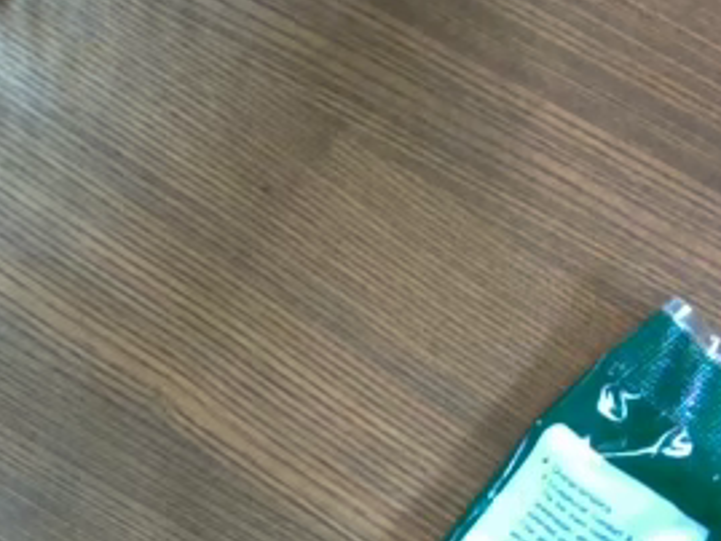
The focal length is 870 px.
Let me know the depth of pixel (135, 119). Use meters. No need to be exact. 0.25
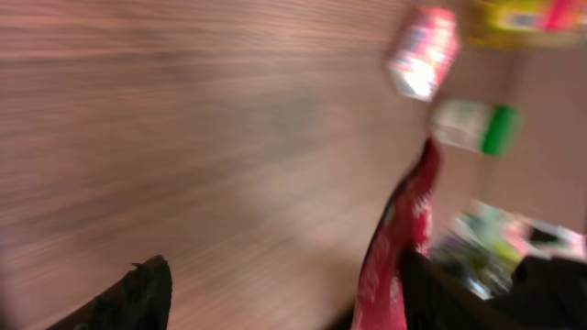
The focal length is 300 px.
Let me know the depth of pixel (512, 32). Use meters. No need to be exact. 0.33
